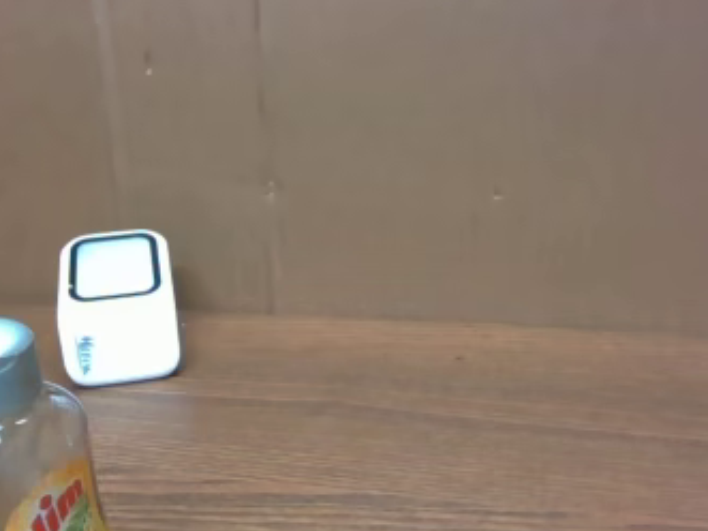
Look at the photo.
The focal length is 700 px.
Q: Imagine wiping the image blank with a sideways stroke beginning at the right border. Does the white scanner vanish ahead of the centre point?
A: no
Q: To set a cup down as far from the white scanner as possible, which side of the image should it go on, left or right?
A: right
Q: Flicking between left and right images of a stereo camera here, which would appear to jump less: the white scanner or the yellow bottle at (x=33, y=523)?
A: the white scanner
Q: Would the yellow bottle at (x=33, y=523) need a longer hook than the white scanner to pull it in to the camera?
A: no
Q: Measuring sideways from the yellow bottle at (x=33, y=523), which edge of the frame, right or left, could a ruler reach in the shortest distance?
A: left
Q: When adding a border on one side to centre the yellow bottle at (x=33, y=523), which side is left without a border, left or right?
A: right
